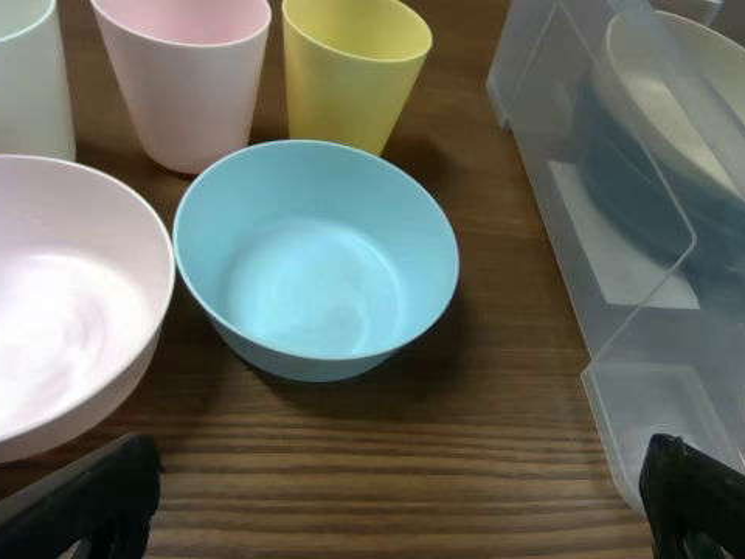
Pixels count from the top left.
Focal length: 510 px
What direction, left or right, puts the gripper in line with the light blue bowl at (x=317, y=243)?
left
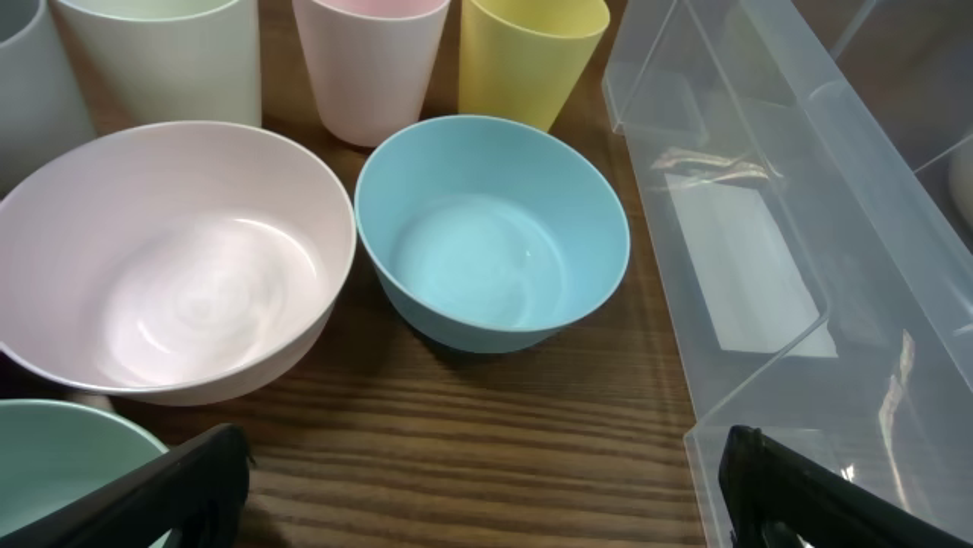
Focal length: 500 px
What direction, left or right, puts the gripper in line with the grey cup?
left
